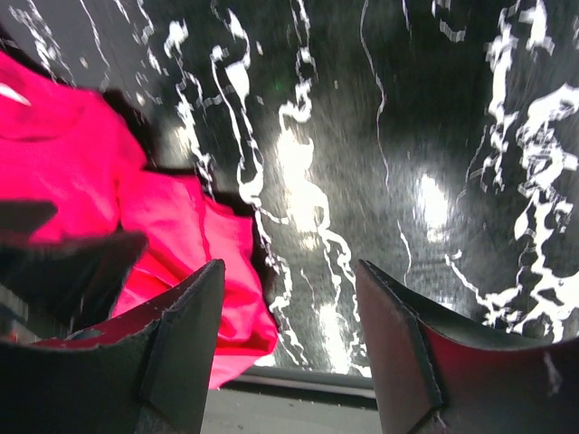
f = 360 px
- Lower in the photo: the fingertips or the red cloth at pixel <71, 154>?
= the fingertips
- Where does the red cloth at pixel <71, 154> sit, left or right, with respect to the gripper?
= left
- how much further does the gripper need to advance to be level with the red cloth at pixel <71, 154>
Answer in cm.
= 13.6
